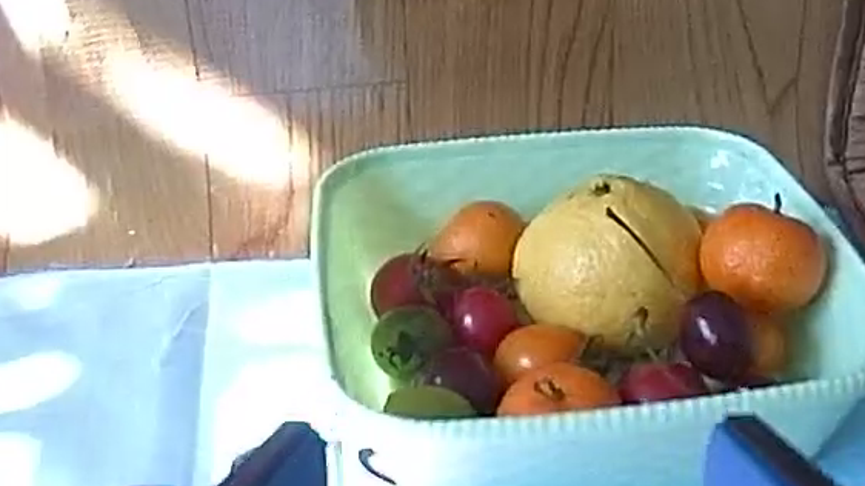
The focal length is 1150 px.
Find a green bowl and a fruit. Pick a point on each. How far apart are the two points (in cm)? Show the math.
Green bowl: pixel (493, 468), depth ≈ 31.4 cm
Fruit: pixel (604, 260), depth ≈ 37.9 cm
Difference across the image ≈ 6.4 cm
Depth difference = 37.9 - 31.4 = 6.5 cm
Distance = √(difference across the image² + depth difference²) = √(6.4² + 6.5²) = 9.1 cm
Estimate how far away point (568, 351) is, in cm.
37.1
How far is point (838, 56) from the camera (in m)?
0.516
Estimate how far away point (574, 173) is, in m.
0.457
